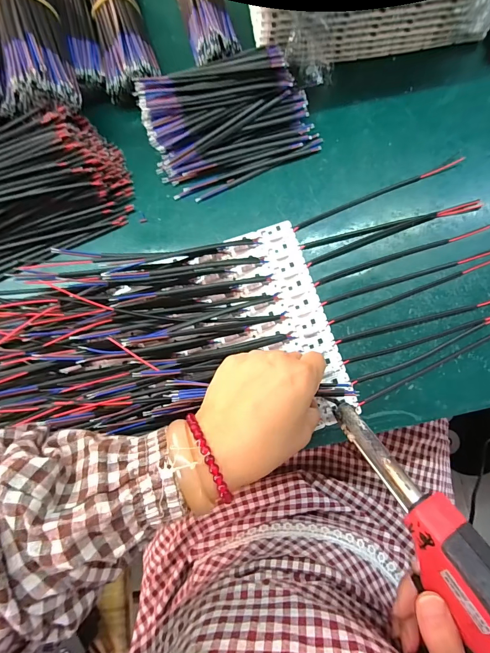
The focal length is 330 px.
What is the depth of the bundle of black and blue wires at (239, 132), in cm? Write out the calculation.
Opposite edges: (149, 143), (306, 94)
Real size ~ 16.1 cm
Apparent size = sqrt((306 - 149)**2 + (143 - 94)**2) = 164 px
Depth = focal length * real size / apparent size = 330 * 16.1 / 164 = 32.4 cm
